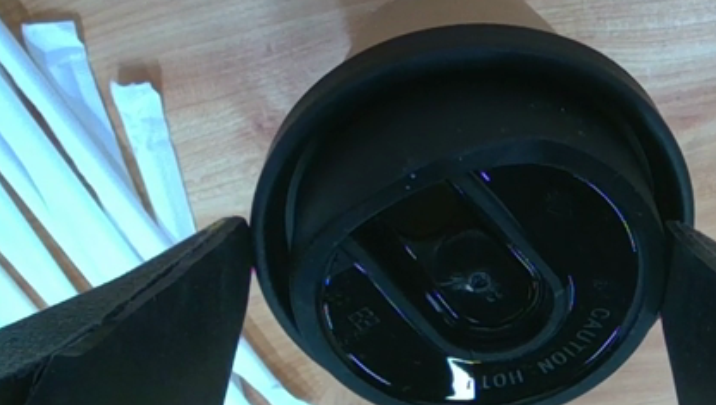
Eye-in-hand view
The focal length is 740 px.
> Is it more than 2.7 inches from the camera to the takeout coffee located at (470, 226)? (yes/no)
Yes.
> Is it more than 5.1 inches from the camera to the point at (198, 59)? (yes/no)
Yes.
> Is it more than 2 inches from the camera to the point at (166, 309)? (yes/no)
Yes.
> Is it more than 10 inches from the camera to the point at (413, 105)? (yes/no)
No.
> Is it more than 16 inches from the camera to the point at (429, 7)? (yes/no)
No.
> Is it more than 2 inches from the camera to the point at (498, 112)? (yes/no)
Yes.
